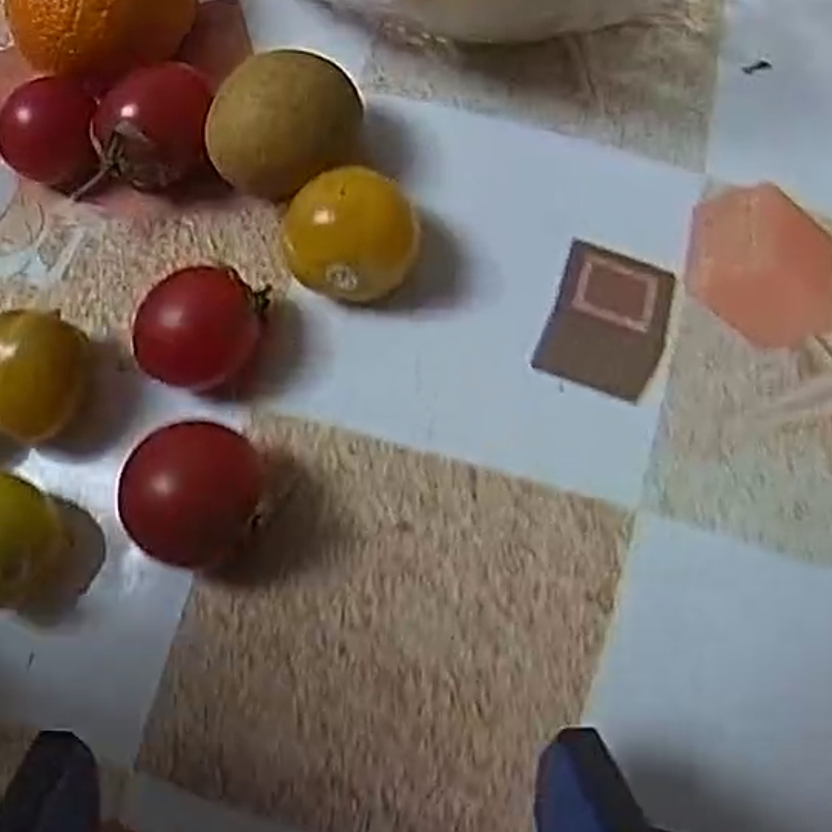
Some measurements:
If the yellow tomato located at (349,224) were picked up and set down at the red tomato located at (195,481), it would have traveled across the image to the left.
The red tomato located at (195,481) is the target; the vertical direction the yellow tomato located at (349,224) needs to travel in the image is down.
